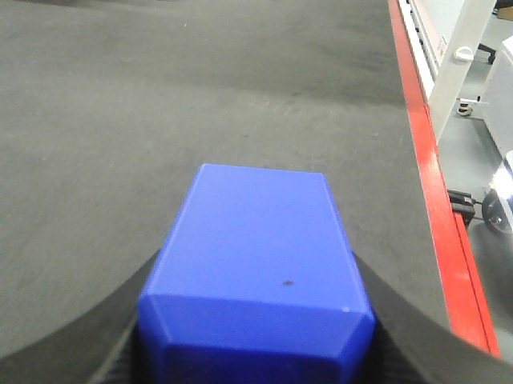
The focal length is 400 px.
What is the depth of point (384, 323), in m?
0.084
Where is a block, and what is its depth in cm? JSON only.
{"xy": [253, 298], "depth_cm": 8.4}
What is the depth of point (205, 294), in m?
0.084
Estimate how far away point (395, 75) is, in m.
0.730
